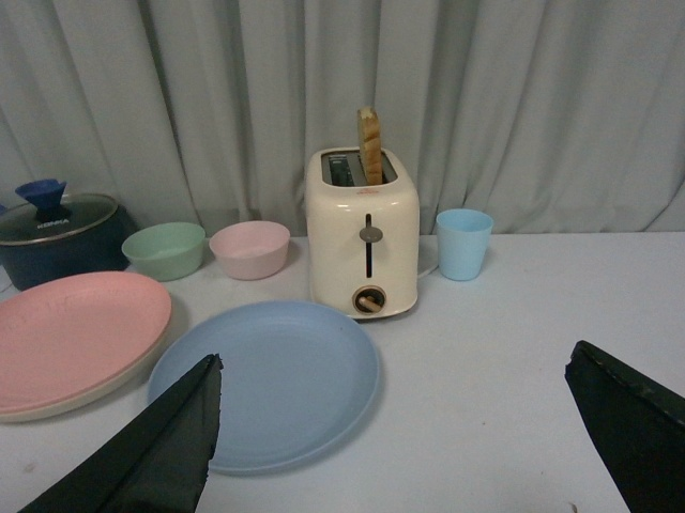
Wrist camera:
I want to know how far the point at x=574, y=295 is from the camera. Answer in cm. 56.6 cm
Distance, the point at x=8, y=347 to the point at x=574, y=295 (cm)? 70.2 cm
How far does the point at x=95, y=105 lie from the point of view of this shot (cm)? 58.5 cm
distance camera the point at x=8, y=347
Answer in cm. 48.7 cm
